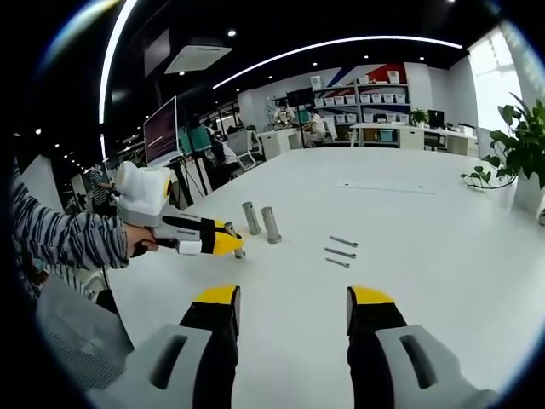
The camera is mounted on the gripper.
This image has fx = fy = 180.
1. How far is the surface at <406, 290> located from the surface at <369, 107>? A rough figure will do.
around 5213 millimeters
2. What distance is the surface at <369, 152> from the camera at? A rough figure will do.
around 805 millimeters
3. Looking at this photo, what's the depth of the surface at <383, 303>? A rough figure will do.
around 68 millimeters
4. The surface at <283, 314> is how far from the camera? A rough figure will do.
around 187 millimeters
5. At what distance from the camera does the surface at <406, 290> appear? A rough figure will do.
around 169 millimeters
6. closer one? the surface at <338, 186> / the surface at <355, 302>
the surface at <355, 302>
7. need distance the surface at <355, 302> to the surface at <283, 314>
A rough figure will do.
around 143 millimeters
